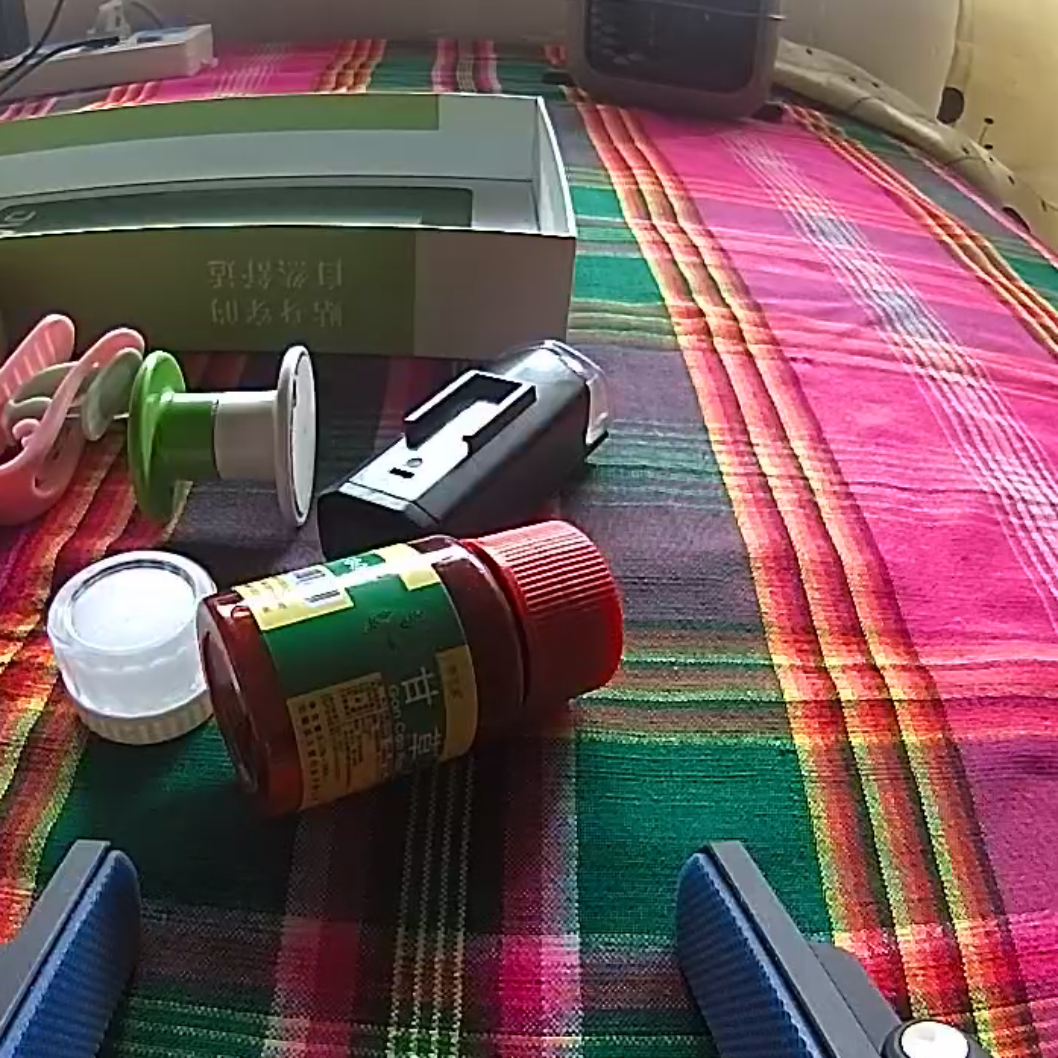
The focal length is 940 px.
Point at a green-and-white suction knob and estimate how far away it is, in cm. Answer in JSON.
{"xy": [181, 434], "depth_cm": 16.5}
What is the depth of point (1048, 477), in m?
0.199
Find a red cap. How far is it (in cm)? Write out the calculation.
Location: (553, 571)
Endpoints: (526, 527), (587, 691)
Size in the image = √((587 − 526)² + (691 − 527)²) = 175 px
Actual size ≈ 2.5 cm
Distance from the camera = focal length × actual size / size in the image = 940 × 2.5 / 175 = 13.4 cm
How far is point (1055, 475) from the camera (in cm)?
19.9
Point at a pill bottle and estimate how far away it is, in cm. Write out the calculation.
Location: (349, 674)
Endpoints: (386, 546), (446, 760)
Size in the image = √((446 − 386)² + (760 − 546)²) = 222 px
Actual size ≈ 3.0 cm
Distance from the camera = focal length × actual size / size in the image = 940 × 3.0 / 222 = 12.7 cm
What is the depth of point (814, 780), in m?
0.135
